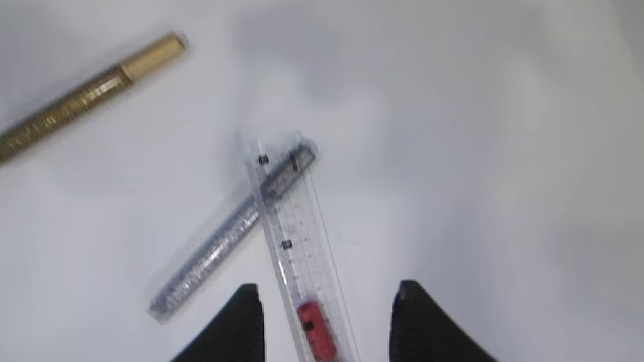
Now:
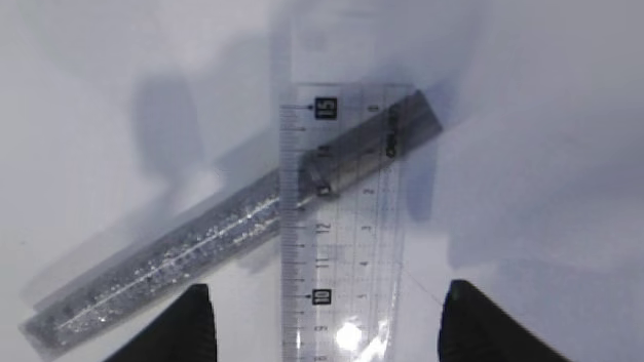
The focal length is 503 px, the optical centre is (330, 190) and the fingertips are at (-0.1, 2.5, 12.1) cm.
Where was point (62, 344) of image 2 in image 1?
[170, 308]
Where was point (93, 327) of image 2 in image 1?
[185, 293]
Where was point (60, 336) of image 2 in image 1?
[169, 304]
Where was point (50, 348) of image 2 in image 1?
[164, 313]
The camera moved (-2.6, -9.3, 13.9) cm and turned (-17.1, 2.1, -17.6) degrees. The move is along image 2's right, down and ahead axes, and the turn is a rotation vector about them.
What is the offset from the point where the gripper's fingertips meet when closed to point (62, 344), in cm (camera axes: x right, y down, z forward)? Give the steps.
Match in image 1: (170, 308)
Lens distortion: small
Without the rotation = (170, 308) rotated by (17.1, -2.1, 17.6) degrees = (146, 102)
Shift in y = 102 - 344 = -242 px
Pixels from centre = 102 - 190 = -88 px
Depth = (focal length * move down - pixels from centre * move ahead) / shift = (503 * (-9.3) - (-88) * 13.9) / (-242) = (-4677.9 - (-1223.2)) / (-242) = -3454.7 / (-242) = 14.3 cm
Right of the camera = (x - centre x) * depth / focal length = (62 - 330) * 14.3 / 503 = -7.6 cm
Down from the camera = (y - centre y) * depth / focal length = (344 - 190) * 14.3 / 503 = 4.4 cm
Offset = (right, down, depth) - fingertips = (-7.6, 4.4, 14.3) - (-0.1, 2.5, 12.1) = (-7.5, 1.9, 2.2) cm
Is that point where the fingertips would close? no
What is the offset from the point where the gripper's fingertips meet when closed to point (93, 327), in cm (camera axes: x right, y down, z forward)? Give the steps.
Match in image 1: (185, 293)
Lens distortion: small
Without the rotation = (185, 293) rotated by (17.1, -2.1, 17.6) degrees = (164, 92)
Shift in y = 92 - 327 = -235 px
Pixels from centre = 92 - 190 = -98 px
Depth = (focal length * move down - pixels from centre * move ahead) / shift = (503 * (-9.3) - (-98) * 13.9) / (-235) = (-4677.9 - (-1362.2)) / (-235) = -3315.7 / (-235) = 14.1 cm
Right of the camera = (x - centre x) * depth / focal length = (93 - 330) * 14.1 / 503 = -6.6 cm
Down from the camera = (y - centre y) * depth / focal length = (327 - 190) * 14.1 / 503 = 3.8 cm
Offset = (right, down, depth) - fingertips = (-6.6, 3.8, 14.1) - (-0.1, 2.5, 12.1) = (-6.5, 1.3, 2.0) cm
Is that point where the fingertips would close? no
